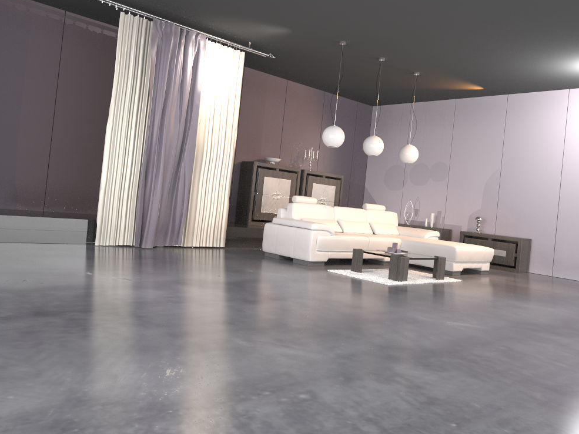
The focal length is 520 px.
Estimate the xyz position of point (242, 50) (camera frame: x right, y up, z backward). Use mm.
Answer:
(-724, 2560, -7900)

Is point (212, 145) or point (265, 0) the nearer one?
point (265, 0)

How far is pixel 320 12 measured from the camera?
235 inches

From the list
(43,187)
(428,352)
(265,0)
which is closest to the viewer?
(428,352)

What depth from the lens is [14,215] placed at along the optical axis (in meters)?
5.83

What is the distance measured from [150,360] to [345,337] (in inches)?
48.0

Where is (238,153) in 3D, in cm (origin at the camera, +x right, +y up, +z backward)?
(-87, 110, -895)

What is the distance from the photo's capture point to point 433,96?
9683mm

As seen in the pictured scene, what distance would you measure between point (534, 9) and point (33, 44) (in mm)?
5990

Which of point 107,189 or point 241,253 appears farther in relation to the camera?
point 241,253

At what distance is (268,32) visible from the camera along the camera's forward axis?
6.90 m

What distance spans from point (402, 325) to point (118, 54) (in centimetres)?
471

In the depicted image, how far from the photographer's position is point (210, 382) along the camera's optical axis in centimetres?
215

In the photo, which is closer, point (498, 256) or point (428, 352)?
point (428, 352)

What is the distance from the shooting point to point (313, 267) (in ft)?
20.7

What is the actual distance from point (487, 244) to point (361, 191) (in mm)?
3205

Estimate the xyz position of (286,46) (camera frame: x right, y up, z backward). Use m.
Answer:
(-0.04, 2.48, -7.45)

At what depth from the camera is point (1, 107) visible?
21.2ft

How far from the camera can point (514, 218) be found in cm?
879

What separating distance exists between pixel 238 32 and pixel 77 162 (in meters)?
2.84

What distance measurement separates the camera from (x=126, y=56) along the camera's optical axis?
626cm

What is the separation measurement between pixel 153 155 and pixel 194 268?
194cm

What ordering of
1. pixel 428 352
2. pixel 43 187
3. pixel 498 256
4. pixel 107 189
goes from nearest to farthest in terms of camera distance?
1. pixel 428 352
2. pixel 107 189
3. pixel 43 187
4. pixel 498 256
